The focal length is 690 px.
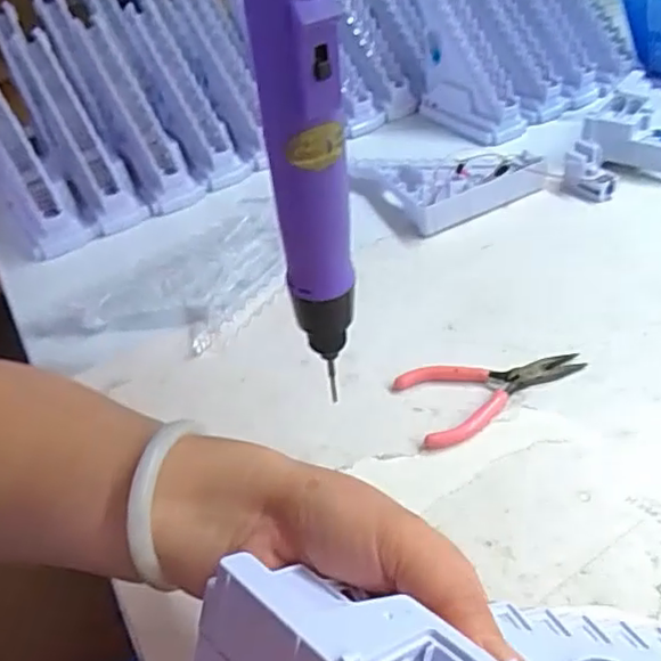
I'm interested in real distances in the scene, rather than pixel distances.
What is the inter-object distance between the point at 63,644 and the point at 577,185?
571 mm

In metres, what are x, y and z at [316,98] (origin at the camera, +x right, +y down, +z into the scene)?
(-0.005, -0.087, 0.257)

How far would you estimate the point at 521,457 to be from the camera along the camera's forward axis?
39.5cm

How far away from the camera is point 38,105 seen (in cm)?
76.0

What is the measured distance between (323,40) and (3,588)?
53.0cm

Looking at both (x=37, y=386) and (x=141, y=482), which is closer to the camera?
(x=141, y=482)

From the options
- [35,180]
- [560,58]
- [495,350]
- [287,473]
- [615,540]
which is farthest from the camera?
[560,58]

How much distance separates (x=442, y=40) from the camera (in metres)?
0.704

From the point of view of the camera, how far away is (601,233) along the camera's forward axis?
551mm

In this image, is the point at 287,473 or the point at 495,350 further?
the point at 495,350

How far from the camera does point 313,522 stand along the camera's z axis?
0.869 feet

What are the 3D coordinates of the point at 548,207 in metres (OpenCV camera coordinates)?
(0.196, -0.110, 0.597)

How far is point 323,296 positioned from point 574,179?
359mm

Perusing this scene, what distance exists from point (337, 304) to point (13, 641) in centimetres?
43.2

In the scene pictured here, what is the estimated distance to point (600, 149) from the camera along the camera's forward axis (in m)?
0.584

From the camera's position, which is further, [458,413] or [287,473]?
[458,413]

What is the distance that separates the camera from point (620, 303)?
47.3cm

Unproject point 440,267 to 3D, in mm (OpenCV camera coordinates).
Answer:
(91, -52, 555)

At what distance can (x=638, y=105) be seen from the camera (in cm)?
61.0

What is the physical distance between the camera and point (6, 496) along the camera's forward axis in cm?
31.5

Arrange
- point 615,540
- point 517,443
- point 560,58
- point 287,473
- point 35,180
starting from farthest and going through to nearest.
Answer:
1. point 560,58
2. point 35,180
3. point 517,443
4. point 615,540
5. point 287,473

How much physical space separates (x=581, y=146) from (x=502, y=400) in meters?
0.281

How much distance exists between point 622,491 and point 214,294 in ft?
1.057
